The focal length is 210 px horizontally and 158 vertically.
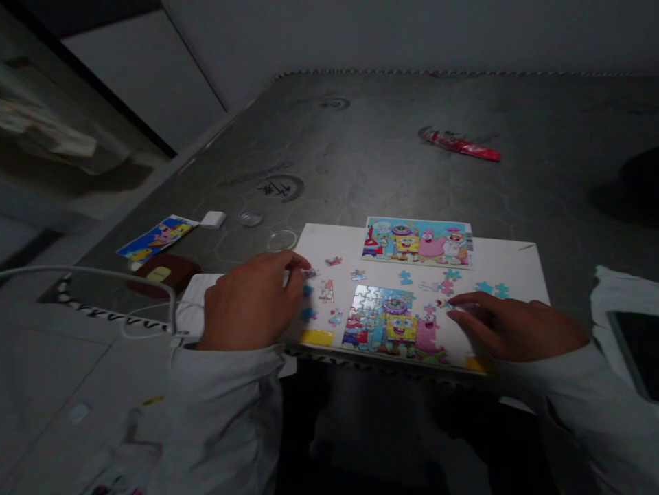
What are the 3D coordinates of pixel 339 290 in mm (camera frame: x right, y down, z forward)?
(14, 76, 284)

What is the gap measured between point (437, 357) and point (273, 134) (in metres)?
0.916

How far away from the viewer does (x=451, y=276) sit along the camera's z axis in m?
0.271

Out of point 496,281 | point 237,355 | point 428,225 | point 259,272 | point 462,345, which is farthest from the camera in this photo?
point 428,225

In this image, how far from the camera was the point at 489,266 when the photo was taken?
269mm

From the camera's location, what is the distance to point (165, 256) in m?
0.509

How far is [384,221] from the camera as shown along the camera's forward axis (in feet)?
1.097

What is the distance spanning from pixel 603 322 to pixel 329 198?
618 mm

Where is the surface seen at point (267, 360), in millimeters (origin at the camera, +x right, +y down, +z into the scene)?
(-46, 114, 165)

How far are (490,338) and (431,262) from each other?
0.130m

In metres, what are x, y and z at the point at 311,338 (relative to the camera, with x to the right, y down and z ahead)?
(-0.020, 0.146, 0.259)

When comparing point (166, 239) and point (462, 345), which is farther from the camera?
point (166, 239)

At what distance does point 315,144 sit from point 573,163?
0.735 metres

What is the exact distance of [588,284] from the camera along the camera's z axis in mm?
348

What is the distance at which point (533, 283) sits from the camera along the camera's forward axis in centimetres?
24.8

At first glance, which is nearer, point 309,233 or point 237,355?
point 237,355

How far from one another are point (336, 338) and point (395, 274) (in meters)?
0.128

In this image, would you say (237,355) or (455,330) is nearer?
(237,355)

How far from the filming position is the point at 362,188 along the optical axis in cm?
56.6

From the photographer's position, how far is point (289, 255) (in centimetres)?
23.6

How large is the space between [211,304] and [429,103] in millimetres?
1092

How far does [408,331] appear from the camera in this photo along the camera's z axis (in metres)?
0.244

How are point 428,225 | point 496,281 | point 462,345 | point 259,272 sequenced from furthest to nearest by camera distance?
point 428,225 > point 496,281 > point 462,345 > point 259,272
